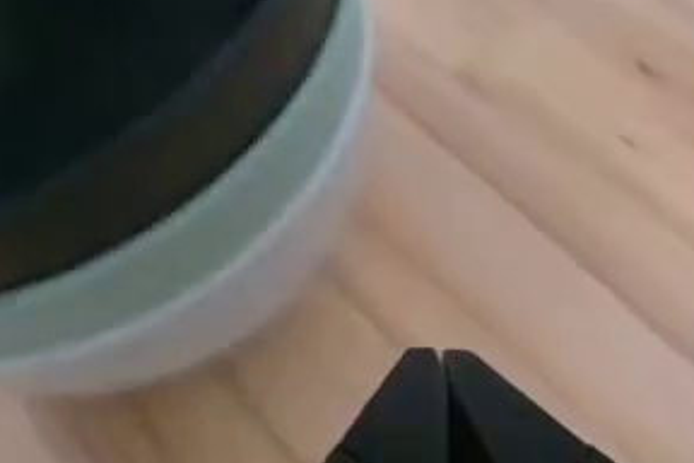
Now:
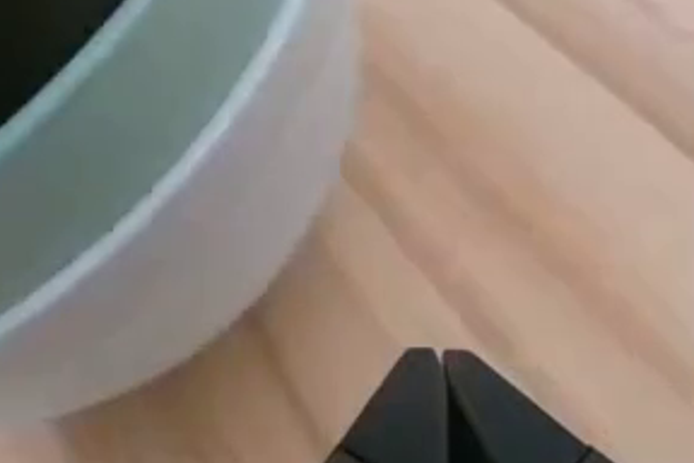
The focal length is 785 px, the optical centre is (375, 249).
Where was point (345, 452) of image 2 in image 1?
on the gripper
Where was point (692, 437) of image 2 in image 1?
[447, 314]
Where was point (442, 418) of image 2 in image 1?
on the gripper
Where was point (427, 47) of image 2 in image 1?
hidden
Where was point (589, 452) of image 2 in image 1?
on the gripper
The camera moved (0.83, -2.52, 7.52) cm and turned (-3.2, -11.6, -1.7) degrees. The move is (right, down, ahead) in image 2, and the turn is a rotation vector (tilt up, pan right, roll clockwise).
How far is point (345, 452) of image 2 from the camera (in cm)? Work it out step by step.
In image 1: it moves with the camera, so can't triangulate
Depth by eye ≈ 7.5 cm
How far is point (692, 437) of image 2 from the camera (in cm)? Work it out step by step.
In image 1: (447, 314)
Lens distortion: small
With the camera's turn undone = (447, 314) rotated by (3.2, 11.6, 1.7) degrees = (611, 276)
Shift in y = 276 - 437 = -161 px
Pixels from centre = 276 - 249 = 27 px
Depth = (focal length · move down - pixels from centre · move ahead) / shift = (785 · (-2.52) - 27 · 7.52) / (-161) = (-1978.2 - 203.04) / (-161) = -2181.24 / (-161) = 13.5 cm
